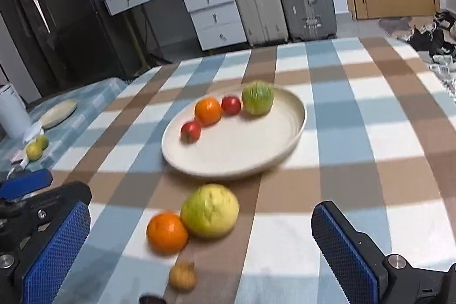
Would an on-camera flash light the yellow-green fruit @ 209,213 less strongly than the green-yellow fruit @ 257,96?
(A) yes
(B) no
B
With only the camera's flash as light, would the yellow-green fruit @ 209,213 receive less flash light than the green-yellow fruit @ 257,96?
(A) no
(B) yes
A
